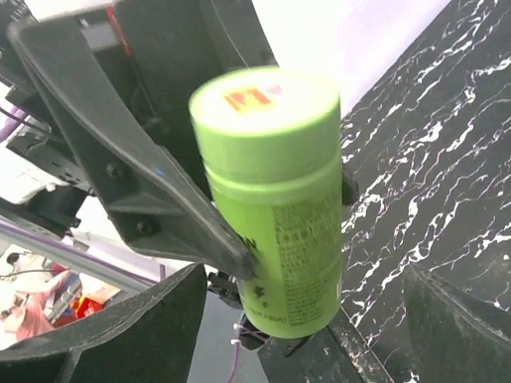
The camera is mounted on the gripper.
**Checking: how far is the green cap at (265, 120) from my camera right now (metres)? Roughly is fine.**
Approximately 0.12 metres.

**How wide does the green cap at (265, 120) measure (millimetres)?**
Approximately 44 millimetres.

